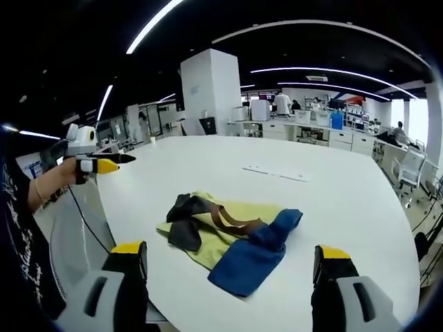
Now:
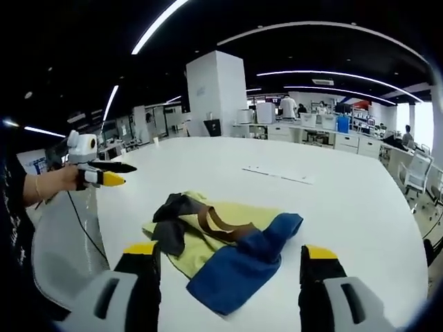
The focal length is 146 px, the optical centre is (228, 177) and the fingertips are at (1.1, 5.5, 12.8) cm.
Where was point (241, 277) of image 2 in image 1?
[254, 265]
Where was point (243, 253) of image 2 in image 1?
[254, 244]
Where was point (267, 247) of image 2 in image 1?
[273, 238]
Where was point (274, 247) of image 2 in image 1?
[279, 238]
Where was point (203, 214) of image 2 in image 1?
[215, 212]
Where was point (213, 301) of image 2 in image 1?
[233, 287]
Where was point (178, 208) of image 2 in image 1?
[191, 208]
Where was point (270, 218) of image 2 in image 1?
[274, 213]
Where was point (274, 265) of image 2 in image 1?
[279, 252]
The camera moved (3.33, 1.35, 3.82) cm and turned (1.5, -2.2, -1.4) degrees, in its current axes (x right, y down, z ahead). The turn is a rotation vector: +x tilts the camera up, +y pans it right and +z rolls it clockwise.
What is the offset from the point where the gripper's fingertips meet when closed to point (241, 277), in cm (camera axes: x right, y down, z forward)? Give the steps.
Same point in image 1: (254, 265)
Lens distortion: too large to triangulate
Estimated depth: about 18.8 cm
Right of the camera: about 2.0 cm
Down from the camera: about 15.6 cm
Offset = (right, down, depth) - fingertips = (2.0, 15.6, 18.8) - (1.1, 5.5, 12.8) = (0.9, 10.1, 6.0) cm
Between the fingers? no
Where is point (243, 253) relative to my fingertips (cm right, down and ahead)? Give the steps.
Same point in image 1: (254, 244)
Lens distortion: too large to triangulate
Estimated depth: about 22.2 cm
Right of the camera: about 2.5 cm
Down from the camera: about 12.8 cm
Offset = (right, down, depth) - fingertips = (2.5, 12.8, 22.2) - (1.1, 5.5, 12.8) = (1.4, 7.3, 9.4) cm
Between the fingers? no
